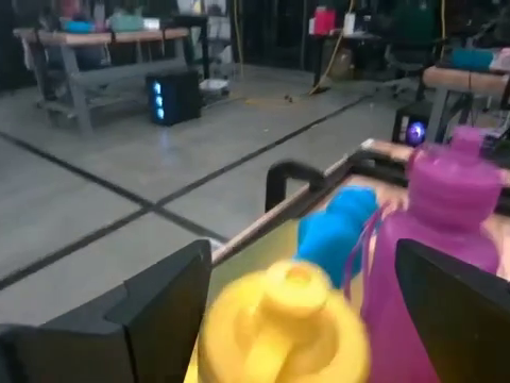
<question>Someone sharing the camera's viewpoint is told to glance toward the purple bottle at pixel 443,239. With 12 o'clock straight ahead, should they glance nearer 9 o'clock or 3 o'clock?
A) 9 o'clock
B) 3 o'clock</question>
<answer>B</answer>
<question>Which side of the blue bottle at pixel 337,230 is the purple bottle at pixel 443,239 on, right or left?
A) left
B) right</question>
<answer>B</answer>
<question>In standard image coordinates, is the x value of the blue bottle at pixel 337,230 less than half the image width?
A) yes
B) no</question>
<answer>B</answer>
